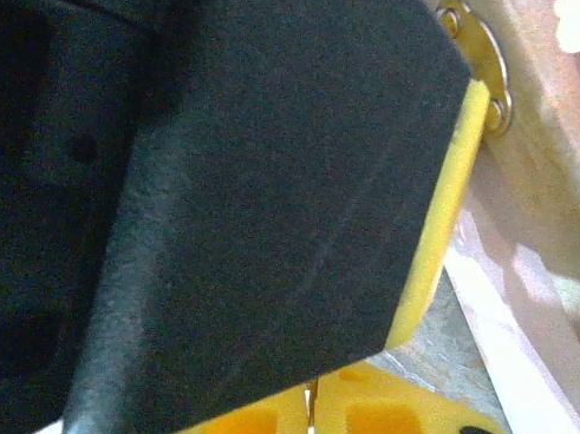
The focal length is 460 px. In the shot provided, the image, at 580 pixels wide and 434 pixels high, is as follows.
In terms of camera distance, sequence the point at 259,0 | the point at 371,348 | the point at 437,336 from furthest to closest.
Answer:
1. the point at 437,336
2. the point at 371,348
3. the point at 259,0

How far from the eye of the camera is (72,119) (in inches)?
1.38

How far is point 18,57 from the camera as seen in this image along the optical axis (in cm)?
3.3

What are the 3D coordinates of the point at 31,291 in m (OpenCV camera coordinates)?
(-0.022, 0.006, 0.041)

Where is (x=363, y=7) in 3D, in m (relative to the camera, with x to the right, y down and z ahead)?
(0.006, -0.018, 0.039)

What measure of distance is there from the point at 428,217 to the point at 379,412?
0.117ft

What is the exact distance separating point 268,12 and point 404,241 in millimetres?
29

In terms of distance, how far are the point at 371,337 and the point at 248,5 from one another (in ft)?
0.126

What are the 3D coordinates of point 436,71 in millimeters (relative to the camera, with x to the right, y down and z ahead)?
(15, -15, 47)

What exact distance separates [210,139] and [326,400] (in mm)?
52

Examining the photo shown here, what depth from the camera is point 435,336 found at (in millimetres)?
139

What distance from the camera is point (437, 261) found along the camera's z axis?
5.6cm

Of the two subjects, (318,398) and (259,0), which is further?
(318,398)

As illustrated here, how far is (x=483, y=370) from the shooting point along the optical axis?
0.138m

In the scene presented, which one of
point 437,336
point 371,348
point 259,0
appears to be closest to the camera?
point 259,0

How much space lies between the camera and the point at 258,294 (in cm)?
4.2

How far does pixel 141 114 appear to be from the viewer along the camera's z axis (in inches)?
1.45

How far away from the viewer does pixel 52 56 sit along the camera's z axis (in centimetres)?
3.3

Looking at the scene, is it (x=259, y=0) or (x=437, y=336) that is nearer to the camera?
(x=259, y=0)

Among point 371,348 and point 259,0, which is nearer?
point 259,0

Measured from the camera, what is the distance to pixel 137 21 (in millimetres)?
35

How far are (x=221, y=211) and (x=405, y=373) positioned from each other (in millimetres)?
119

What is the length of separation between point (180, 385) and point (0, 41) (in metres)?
0.030
